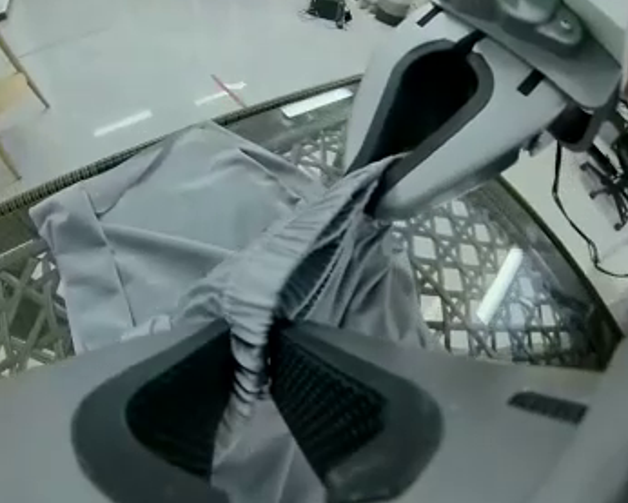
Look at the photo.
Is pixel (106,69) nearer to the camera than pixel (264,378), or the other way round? Pixel (264,378)
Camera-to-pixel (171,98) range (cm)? ~112.8 centimetres
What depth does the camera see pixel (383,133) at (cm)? ~13.5 centimetres
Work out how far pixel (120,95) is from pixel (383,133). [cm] ~155.8 centimetres
